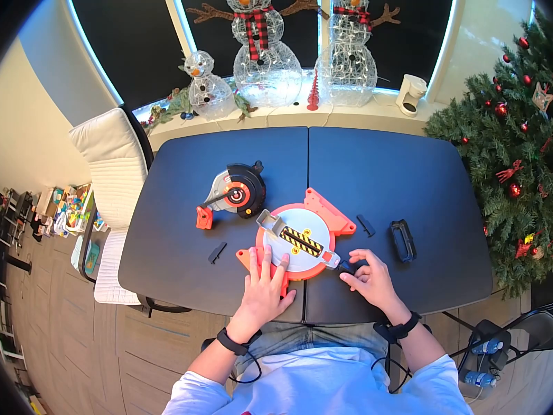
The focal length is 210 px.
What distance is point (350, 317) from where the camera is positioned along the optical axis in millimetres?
408

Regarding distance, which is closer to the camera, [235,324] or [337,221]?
[235,324]

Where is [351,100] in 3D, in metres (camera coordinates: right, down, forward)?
(0.467, -0.682, 1.170)

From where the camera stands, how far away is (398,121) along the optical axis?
1.04m

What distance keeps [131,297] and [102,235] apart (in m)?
0.86

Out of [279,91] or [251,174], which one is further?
[279,91]

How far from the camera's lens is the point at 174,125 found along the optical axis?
130.4cm

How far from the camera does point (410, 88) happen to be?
3.263ft

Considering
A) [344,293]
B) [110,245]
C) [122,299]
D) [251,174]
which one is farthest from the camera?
[110,245]

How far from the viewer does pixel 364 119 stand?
44.90 inches

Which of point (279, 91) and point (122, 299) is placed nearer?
point (122, 299)

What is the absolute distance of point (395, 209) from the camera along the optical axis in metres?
0.50

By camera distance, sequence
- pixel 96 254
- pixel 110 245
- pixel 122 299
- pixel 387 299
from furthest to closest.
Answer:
1. pixel 96 254
2. pixel 110 245
3. pixel 122 299
4. pixel 387 299

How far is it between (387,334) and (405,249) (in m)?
0.21

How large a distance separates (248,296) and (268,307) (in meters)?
0.05

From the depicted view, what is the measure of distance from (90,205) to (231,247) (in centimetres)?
141.1

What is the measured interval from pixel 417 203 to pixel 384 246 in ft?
0.54

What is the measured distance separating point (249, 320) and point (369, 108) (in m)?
1.36

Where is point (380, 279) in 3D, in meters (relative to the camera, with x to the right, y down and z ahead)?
(0.201, 0.140, 0.363)

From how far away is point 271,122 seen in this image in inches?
49.17

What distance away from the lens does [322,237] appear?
1.515 ft

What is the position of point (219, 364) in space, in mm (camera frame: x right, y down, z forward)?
(-115, 299, 317)

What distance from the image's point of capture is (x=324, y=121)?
47.57 inches
